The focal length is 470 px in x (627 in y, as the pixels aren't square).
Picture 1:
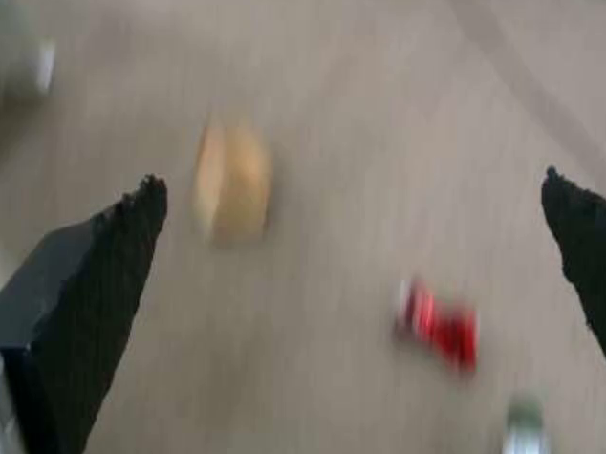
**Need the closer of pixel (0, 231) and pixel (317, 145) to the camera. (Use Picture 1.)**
pixel (0, 231)

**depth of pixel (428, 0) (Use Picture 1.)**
109.6 cm

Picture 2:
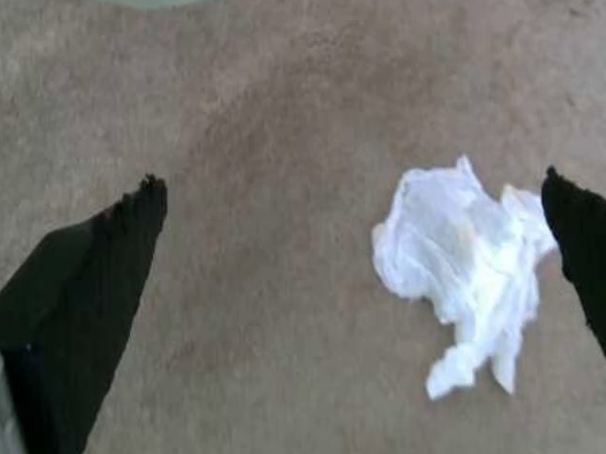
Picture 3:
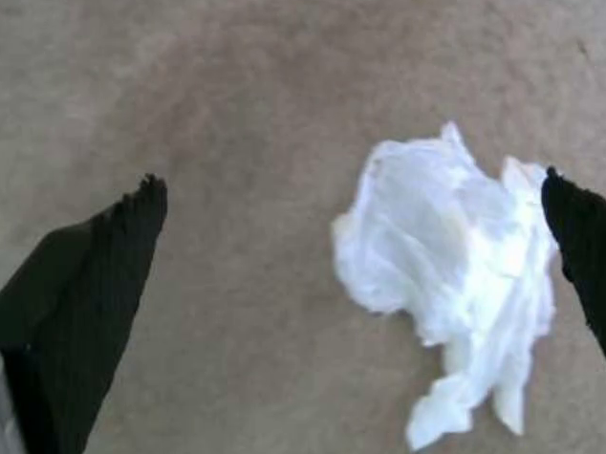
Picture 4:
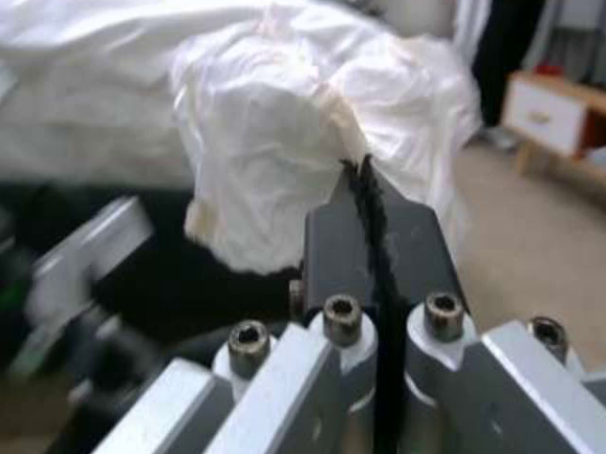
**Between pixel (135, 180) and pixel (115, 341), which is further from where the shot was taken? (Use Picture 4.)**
pixel (135, 180)

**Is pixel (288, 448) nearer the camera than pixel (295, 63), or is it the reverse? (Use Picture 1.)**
pixel (288, 448)

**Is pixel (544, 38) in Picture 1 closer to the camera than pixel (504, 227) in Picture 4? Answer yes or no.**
yes

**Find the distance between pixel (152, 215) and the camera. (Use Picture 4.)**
72.4 cm

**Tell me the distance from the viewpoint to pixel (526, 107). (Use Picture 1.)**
87.6 cm

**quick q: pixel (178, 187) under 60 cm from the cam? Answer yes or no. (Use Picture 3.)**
yes

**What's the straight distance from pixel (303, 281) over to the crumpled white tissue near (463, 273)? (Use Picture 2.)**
9.3 cm

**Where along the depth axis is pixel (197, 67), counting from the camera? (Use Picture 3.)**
24.3 cm

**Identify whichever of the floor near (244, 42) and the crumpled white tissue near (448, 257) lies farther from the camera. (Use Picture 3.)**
the floor

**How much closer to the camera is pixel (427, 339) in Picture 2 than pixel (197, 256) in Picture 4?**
49.5 cm

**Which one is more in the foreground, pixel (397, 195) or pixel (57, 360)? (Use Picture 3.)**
pixel (57, 360)

